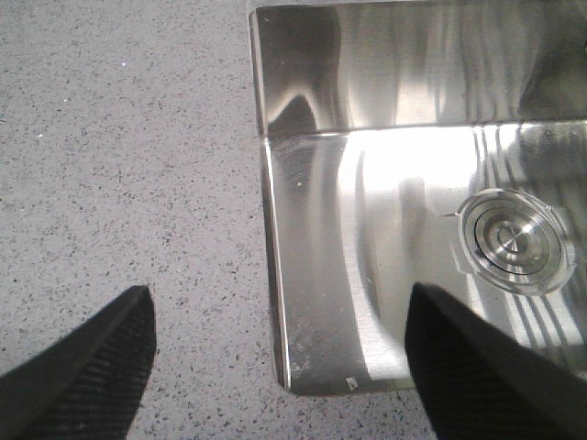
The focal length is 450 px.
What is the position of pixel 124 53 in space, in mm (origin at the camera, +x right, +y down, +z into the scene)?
(-130, -121, 373)

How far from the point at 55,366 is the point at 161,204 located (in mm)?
230

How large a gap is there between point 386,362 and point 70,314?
283 mm

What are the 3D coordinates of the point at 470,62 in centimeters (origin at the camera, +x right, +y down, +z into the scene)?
(21.8, -16.1, 53.1)

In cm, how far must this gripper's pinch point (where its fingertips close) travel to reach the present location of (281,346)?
16.0

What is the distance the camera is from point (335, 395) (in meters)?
0.250

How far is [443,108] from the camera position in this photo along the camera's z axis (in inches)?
23.46

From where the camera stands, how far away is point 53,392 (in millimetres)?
70

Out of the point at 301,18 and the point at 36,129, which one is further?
the point at 301,18

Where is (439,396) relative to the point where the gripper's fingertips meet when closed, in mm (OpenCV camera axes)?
(34, 13, -20)

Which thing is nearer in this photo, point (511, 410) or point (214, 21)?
point (511, 410)

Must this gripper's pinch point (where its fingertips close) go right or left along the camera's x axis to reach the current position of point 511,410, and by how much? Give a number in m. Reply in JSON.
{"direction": "right", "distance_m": 0.036}

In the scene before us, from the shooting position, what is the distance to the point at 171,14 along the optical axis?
15.64 inches

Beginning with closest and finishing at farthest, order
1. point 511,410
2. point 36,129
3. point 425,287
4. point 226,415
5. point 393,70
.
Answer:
point 511,410
point 425,287
point 226,415
point 36,129
point 393,70

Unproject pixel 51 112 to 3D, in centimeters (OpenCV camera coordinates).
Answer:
(-17.3, -6.6, 34.1)

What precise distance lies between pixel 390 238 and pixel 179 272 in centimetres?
31.1

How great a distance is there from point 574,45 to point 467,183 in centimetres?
19.1

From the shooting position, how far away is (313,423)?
0.242 metres

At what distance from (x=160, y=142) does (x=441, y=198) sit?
1.163ft

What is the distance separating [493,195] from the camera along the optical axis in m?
0.546

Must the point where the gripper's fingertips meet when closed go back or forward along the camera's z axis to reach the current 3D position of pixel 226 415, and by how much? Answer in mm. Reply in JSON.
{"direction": "forward", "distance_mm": 122}

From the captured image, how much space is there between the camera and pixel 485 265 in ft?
1.705

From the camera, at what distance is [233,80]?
0.360m

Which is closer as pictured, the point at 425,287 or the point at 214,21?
the point at 425,287

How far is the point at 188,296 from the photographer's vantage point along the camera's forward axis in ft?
0.895

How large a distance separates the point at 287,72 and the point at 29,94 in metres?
0.260

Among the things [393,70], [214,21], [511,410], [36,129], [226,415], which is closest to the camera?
[511,410]
